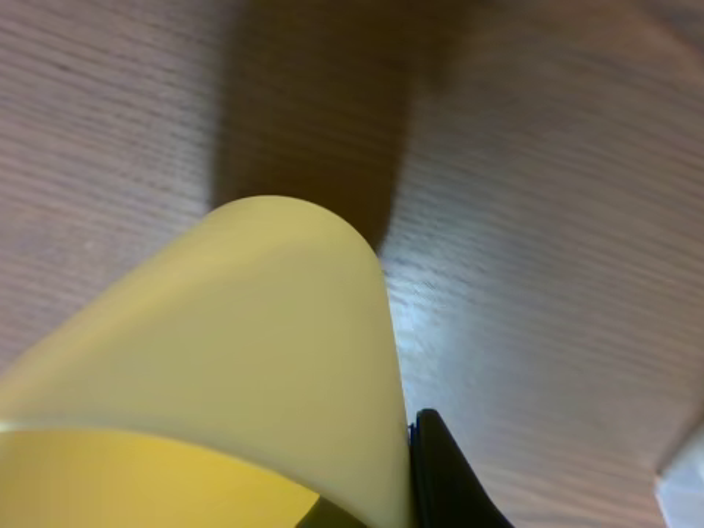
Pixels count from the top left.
Q: What's the camera depth reading for the point at (641,159)?
A: 12 cm.
Q: From the camera, how far is the point at (528,44)?
A: 11 cm.
Q: From this vantage point, how far off is the point at (559,468)?
A: 20 cm.
Q: Can you tell how far the point at (411,484) is from the camera?
A: 7 cm.
Q: Is the point at (113,137) nearer to the camera than the point at (575,443), or the other way round?
A: The point at (113,137).
Q: What's the distance from my viewpoint to the point at (484,232)?
A: 14 cm.
Q: Estimate how far the point at (559,468) lies from the point at (113,137) in the physical scene.
A: 21 cm.
Q: How far does the point at (484,232) sit from the point at (641,159)?
A: 5 cm.
